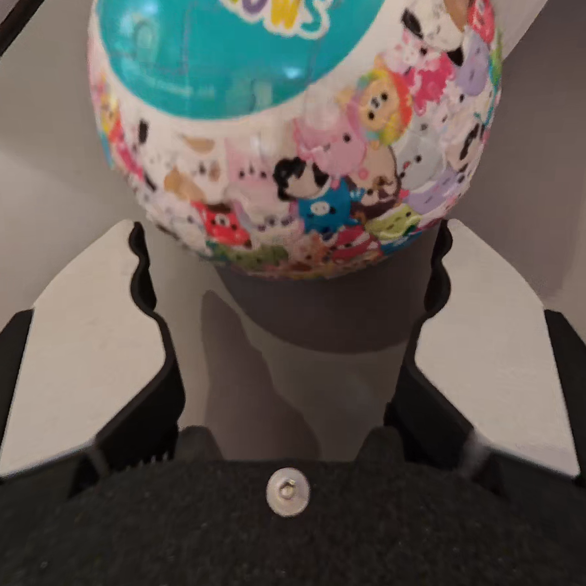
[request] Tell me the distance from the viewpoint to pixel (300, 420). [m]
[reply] 0.168 m
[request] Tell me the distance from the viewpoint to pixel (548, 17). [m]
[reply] 0.153 m
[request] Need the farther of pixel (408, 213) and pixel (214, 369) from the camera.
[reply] Pixel (214, 369)
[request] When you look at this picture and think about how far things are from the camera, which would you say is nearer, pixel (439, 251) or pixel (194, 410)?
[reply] Pixel (439, 251)
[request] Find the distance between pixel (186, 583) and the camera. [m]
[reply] 0.047 m
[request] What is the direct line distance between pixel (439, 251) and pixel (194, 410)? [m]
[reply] 0.132 m
